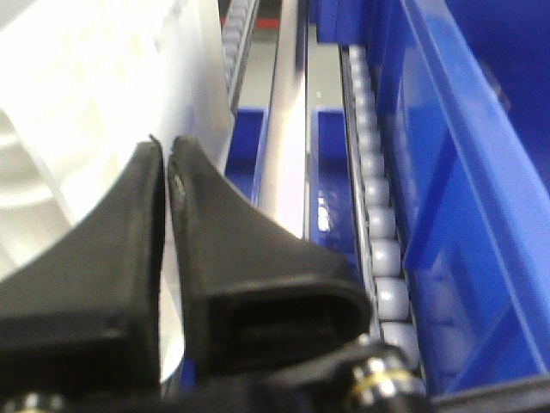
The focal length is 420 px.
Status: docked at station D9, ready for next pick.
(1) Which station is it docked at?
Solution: It is docked at station D9.
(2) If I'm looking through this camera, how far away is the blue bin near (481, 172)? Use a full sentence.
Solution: The distance between the camera and the blue bin near (481, 172) comes out to 5.7 inches.
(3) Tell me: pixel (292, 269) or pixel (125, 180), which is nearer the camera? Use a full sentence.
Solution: The nearer to the camera, of pixel (292, 269) and pixel (125, 180), is pixel (292, 269).
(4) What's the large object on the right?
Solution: It is a blue bin or container with a raised rim.
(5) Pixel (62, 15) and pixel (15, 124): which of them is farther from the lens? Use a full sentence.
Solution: In terms of distance to the camera, between pixel (62, 15) and pixel (15, 124) the larger belongs to pixel (62, 15).
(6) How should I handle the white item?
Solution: Approach it slowly and grip it gently, in case it is soft or easily crushed.
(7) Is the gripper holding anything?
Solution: Nothing clearly visible
